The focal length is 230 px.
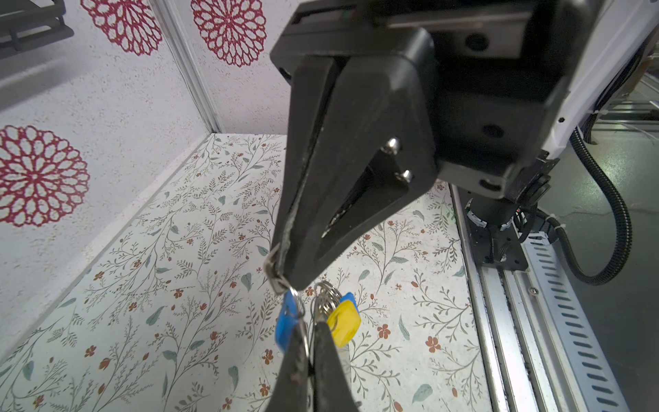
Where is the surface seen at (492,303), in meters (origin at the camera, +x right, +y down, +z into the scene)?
(0.266, 0.135, 0.333)

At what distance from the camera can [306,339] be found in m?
0.082

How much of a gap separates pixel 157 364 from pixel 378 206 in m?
0.413

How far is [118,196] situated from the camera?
568 mm

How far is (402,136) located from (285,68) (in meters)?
0.064

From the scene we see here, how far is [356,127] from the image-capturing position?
7.0cm

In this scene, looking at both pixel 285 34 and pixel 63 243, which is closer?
pixel 285 34

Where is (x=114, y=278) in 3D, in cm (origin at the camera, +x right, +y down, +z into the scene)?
(-38.3, 13.7, 45.2)

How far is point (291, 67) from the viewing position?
10.3 cm

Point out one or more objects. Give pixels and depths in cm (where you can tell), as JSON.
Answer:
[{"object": "yellow tag", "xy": [344, 323]}, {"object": "counter", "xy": [160, 285], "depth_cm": 42.9}, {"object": "blue tag", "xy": [286, 321]}]

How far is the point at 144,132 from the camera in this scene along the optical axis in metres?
0.614

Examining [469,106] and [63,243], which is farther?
[63,243]

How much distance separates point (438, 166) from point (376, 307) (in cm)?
30.5

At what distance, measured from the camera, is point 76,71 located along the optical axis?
18.48 inches

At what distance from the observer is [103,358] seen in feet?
1.170

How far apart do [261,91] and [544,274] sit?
0.757 metres

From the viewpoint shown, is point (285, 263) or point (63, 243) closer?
point (285, 263)

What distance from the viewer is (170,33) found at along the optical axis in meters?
0.640
